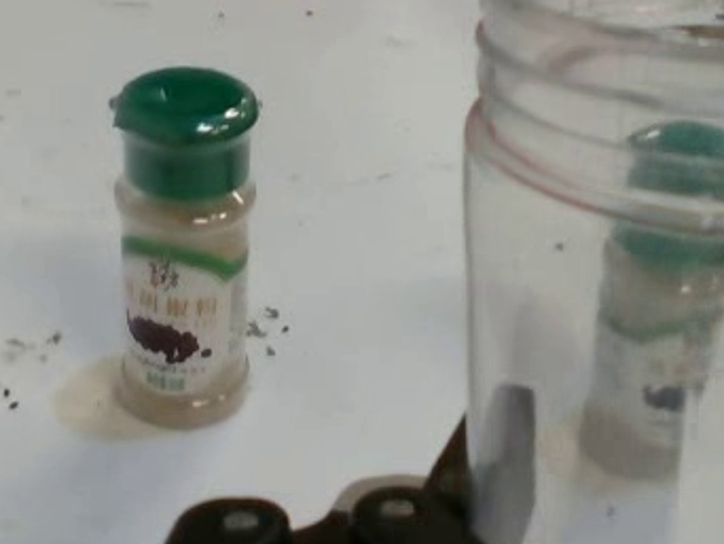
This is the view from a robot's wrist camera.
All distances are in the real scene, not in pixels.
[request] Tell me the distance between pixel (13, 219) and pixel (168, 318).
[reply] 13.4 centimetres
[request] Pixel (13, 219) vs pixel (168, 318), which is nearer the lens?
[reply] pixel (168, 318)
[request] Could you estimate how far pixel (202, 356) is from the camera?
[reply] 37.0 centimetres
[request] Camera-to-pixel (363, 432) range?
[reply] 38.5 centimetres
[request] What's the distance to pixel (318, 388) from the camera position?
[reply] 40.1 centimetres
